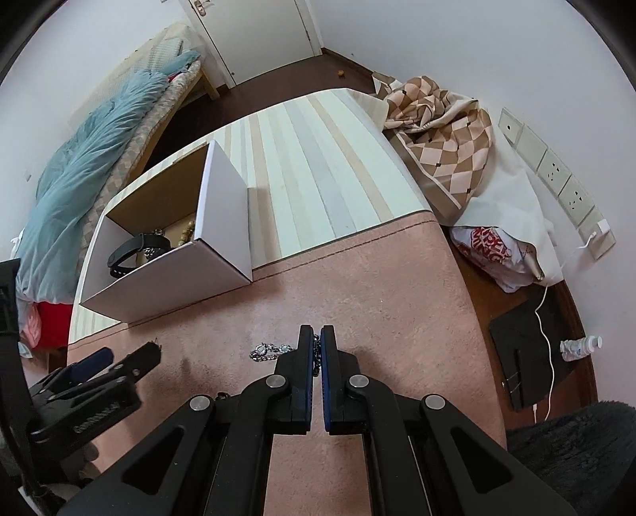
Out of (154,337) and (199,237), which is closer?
(199,237)

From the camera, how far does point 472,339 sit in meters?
0.133

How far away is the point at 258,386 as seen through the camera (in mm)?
71

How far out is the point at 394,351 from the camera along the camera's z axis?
14.5 cm

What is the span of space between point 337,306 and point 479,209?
49.7 cm

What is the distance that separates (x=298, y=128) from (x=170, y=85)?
1316mm

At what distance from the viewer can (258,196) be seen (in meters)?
0.237

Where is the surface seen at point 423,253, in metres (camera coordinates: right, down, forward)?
(0.079, -0.012, 0.168)

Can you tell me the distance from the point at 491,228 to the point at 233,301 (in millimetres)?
495

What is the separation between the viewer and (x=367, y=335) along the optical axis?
154 mm

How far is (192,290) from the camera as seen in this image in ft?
0.600

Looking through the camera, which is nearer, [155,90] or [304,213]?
[304,213]

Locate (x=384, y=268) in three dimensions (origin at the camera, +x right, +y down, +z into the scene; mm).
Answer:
(49, -1, 171)

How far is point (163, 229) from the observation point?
26.1 centimetres

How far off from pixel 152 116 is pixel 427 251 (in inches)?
45.39

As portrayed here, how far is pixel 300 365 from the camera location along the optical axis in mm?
83

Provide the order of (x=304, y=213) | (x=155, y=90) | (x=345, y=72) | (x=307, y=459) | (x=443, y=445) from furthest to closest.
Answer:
1. (x=345, y=72)
2. (x=155, y=90)
3. (x=304, y=213)
4. (x=307, y=459)
5. (x=443, y=445)
